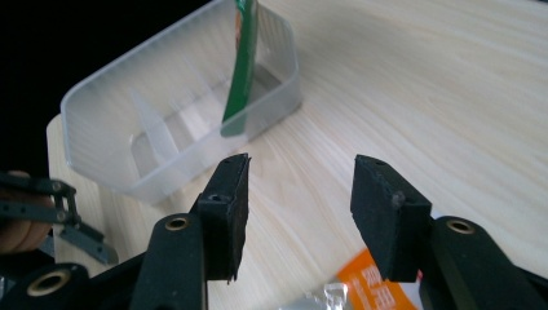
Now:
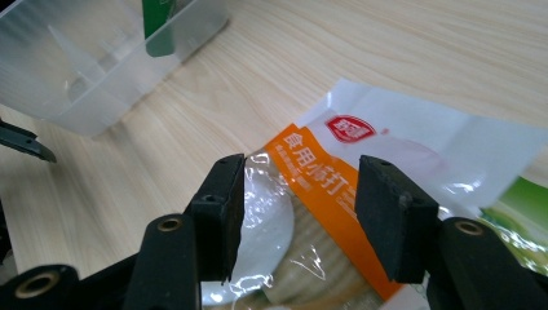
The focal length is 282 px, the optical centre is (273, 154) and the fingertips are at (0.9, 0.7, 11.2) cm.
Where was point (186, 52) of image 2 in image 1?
[255, 130]
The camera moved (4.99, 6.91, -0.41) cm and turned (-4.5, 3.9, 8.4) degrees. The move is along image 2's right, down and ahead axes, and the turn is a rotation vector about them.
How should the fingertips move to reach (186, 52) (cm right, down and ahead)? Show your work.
Same point in image 1: (255, 130)
Lens distortion: small
Without the rotation = (255, 130) rotated by (4.5, -3.9, -8.4) degrees = (230, 112)
Shift in y = 112 - 52 = 60 px
Pixels from centre = 112 - 154 = -42 px
Depth = (focal length · move down - pixels from centre · move ahead) / shift = (282 · 6.91 - (-42) · (-0.41)) / 60 = (1948.62 - 17.22) / 60 = 1931.4 / 60 = 32.2 cm
Right of the camera ≈ -10.0 cm
Down from the camera ≈ -11.8 cm
From the fingertips = (right, down, depth) - fingertips = (-10.0, -11.8, 32.2) - (0.9, 0.7, 11.2) = (-10.9, -12.5, 21.0) cm
Would closing now pinch that exact spot? no
